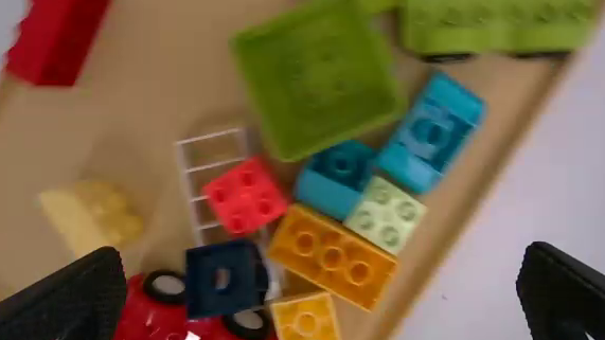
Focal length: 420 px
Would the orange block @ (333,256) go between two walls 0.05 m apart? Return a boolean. true
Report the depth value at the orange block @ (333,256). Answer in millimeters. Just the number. 220
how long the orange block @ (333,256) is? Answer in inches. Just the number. 2.5
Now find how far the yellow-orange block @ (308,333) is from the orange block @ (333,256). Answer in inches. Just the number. 1.8
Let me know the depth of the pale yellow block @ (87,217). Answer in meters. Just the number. 0.215
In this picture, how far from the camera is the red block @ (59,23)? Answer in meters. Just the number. 0.210
